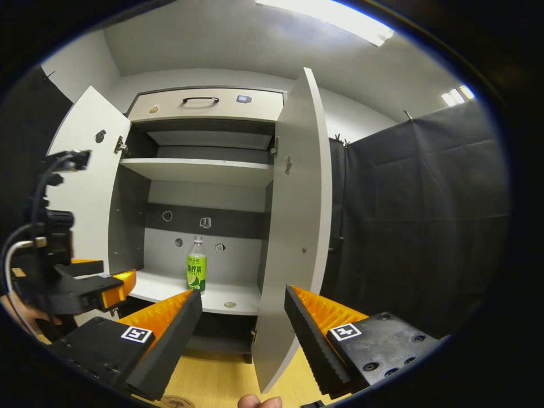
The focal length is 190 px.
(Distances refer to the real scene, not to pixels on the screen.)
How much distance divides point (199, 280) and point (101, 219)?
35.0cm

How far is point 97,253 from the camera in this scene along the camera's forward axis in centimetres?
28.6

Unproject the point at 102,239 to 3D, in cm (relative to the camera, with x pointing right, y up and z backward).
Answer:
(-44.1, -10.7, -31.6)

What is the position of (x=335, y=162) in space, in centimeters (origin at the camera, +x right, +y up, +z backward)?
(48.3, 34.6, -126.6)

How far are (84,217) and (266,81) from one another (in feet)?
7.541

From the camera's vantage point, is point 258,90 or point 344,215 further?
point 344,215

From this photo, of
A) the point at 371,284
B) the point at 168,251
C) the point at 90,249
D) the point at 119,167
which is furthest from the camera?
the point at 371,284

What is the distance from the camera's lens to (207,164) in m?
0.450

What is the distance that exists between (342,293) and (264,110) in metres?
1.211

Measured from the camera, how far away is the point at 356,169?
1.171 metres

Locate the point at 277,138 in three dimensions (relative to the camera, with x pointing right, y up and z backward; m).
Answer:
(0.020, 0.194, -0.451)

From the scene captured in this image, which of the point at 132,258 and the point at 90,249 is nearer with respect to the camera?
the point at 90,249

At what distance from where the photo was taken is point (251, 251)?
709 mm

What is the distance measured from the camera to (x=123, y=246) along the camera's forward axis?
440mm

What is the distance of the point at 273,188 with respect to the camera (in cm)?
45.0

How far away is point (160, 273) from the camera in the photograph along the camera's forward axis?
1.898 ft

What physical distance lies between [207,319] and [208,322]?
1.4cm

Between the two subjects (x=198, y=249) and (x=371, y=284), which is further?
(x=371, y=284)

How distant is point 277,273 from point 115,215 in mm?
491

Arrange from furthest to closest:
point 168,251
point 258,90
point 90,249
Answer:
point 168,251, point 258,90, point 90,249

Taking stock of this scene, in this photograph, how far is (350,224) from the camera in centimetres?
113.1

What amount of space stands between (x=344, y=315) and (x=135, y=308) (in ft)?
2.385

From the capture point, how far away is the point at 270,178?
22.71 inches
